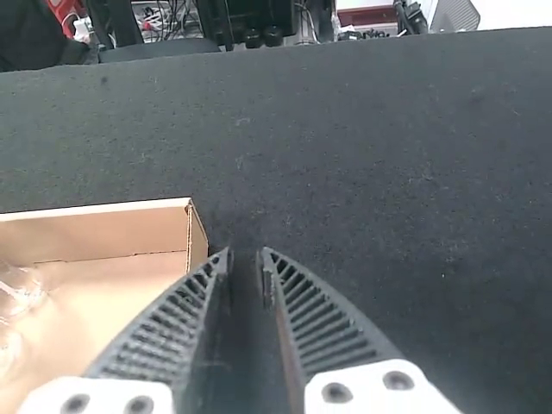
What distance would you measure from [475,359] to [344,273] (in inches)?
3.26

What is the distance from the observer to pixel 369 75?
35.5 centimetres

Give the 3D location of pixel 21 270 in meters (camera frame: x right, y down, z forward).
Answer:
(-0.169, 0.046, 0.266)

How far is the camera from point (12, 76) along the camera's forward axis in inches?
16.28

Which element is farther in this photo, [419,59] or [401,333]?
[419,59]

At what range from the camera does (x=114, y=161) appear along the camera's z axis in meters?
0.32

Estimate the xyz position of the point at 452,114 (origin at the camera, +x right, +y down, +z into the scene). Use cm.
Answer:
(14.7, -7.1, 31.7)

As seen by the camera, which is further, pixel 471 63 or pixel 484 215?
pixel 471 63

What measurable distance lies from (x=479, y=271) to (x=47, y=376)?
261mm

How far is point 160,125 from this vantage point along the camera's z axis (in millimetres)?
344

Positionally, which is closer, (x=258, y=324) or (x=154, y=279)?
(x=258, y=324)

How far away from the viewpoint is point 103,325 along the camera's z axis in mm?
237

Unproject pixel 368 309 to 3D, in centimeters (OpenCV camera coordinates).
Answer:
(5.8, 6.3, 23.2)

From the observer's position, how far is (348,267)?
0.25 m

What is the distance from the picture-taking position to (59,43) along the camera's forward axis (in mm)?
1060

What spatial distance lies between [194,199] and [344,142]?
126mm

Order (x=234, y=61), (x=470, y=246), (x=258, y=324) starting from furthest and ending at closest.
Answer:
(x=234, y=61)
(x=470, y=246)
(x=258, y=324)

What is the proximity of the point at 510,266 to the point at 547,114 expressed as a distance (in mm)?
145

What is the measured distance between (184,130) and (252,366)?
0.21 meters

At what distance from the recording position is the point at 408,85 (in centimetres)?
34.2

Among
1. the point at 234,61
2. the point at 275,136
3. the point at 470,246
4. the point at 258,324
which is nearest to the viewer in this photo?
the point at 258,324

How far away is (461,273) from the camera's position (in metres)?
0.24

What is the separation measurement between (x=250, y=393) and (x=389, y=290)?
10.1 cm
